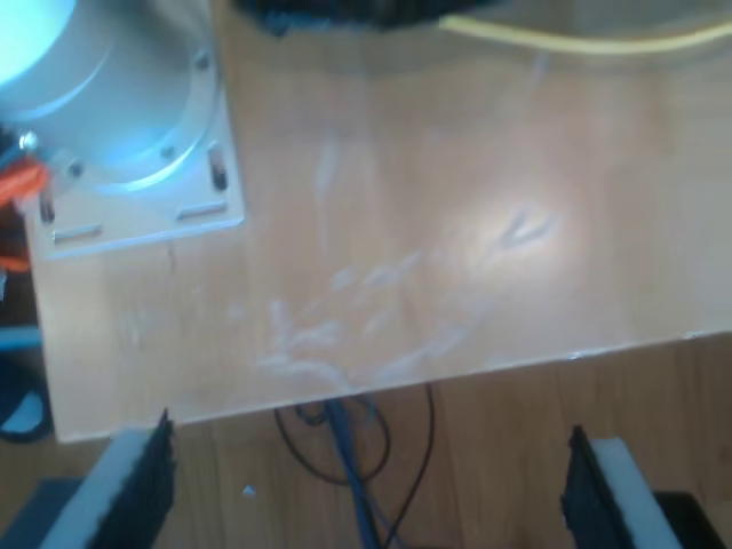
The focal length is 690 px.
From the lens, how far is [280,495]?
4.023ft

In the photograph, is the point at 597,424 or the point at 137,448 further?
the point at 597,424

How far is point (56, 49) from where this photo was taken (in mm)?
277

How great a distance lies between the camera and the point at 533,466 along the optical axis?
3.938 ft

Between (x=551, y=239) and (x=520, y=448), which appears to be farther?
(x=520, y=448)

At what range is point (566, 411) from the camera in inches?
47.21

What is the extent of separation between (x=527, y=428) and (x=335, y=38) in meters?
0.929

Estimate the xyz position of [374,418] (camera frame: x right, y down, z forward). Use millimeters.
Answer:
(0, 256, 1216)

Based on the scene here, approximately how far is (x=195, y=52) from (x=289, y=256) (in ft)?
0.431

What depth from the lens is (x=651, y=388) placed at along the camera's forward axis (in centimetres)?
119.3

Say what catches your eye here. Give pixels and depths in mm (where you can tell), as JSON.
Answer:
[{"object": "cable", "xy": [572, 44]}, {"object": "wooden table", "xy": [435, 229], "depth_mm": 417}]

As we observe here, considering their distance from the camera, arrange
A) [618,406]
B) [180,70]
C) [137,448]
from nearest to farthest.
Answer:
[137,448] → [180,70] → [618,406]

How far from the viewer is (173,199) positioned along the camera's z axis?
0.416m

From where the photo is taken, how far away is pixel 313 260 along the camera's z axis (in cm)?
41.7

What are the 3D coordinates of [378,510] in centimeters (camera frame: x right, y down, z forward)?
(0.6, 41.5, 121.5)

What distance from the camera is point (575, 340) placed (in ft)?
1.363

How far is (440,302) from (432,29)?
163 mm

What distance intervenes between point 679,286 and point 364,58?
0.756 ft
